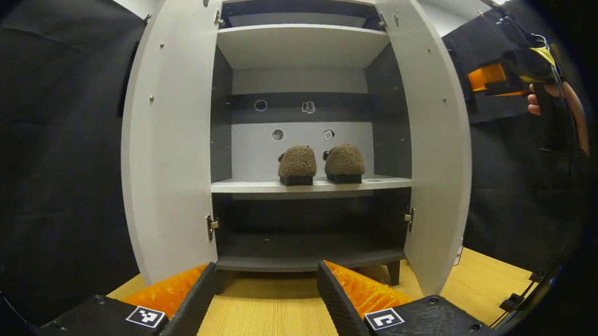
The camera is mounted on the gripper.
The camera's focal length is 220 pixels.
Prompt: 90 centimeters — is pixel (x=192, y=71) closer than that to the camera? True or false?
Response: True.

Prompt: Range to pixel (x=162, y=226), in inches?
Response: Roughly 10.0 inches.

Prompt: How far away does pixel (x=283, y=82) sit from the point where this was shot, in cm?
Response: Roughly 74.6 centimeters.

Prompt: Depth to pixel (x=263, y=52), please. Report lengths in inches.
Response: Roughly 24.6 inches.

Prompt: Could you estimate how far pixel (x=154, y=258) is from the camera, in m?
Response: Roughly 0.219 meters.

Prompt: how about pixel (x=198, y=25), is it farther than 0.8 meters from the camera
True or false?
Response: False.

